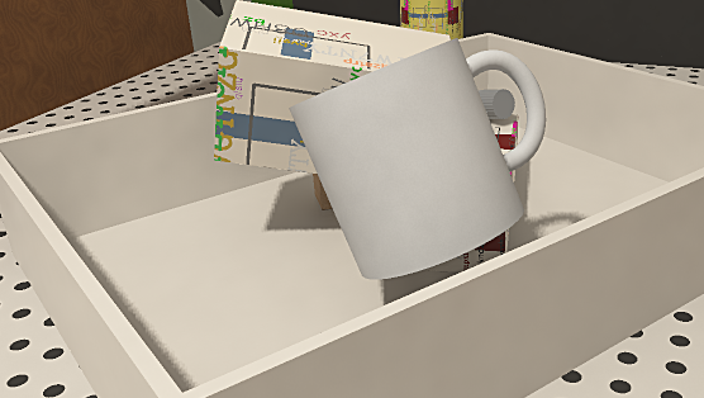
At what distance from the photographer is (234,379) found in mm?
248

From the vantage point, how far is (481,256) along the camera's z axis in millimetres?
427

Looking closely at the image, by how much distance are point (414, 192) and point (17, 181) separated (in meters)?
0.21

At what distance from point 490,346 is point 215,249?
0.22 metres

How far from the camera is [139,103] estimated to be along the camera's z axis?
2.554 ft

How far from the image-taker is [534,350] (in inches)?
13.02

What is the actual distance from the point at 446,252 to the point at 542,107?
0.10 meters

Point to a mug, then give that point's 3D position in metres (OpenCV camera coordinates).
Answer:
(419, 157), at (0.030, -0.018, 0.331)

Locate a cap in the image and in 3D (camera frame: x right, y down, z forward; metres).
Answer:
[498, 103], at (0.104, -0.068, 0.539)

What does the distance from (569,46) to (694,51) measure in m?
0.16

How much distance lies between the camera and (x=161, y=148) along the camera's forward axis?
523 mm

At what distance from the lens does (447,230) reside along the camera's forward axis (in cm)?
33.5

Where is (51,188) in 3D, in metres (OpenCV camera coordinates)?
(-0.186, -0.006, 0.492)

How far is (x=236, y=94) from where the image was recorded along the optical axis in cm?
42.3

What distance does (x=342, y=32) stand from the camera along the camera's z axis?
0.45 meters

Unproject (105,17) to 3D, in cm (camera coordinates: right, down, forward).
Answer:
(-28.7, -21.3, 92.8)
